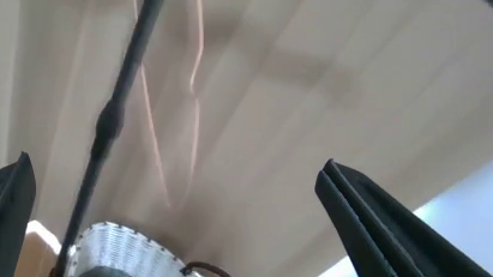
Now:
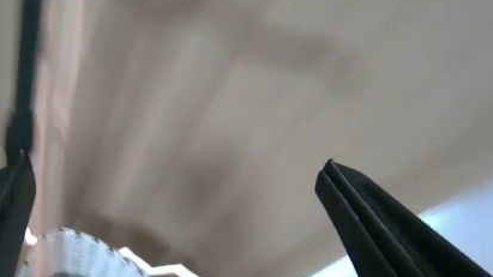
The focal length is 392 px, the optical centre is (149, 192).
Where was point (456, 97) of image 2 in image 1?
[436, 107]
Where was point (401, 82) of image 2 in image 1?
[390, 94]
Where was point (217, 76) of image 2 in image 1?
[238, 91]
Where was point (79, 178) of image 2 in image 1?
[110, 185]
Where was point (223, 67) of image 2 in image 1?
[243, 84]
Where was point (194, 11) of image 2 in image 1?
[222, 37]
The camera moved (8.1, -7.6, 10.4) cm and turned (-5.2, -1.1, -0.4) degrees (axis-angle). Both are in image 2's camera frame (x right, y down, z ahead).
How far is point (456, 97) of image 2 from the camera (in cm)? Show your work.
Match in image 1: (436, 107)
Lens distortion: too large to triangulate
Depth by eye ~ 61.1 cm
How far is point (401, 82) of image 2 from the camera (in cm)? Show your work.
Match in image 1: (390, 94)
Lens distortion: small
Without the rotation = (390, 94) rotated by (5.2, 1.1, 0.4) degrees = (408, 56)
Shift in y = 56 - 82 = -26 px
Pixels from centre = 56 - 192 = -136 px
Depth = (focal length * move down - pixels from centre * move ahead) / shift = (392 * (-7.6) - (-136) * 10.4) / (-26) = (-2979.2 - (-1414.4)) / (-26) = -1564.8 / (-26) = 60.2 cm
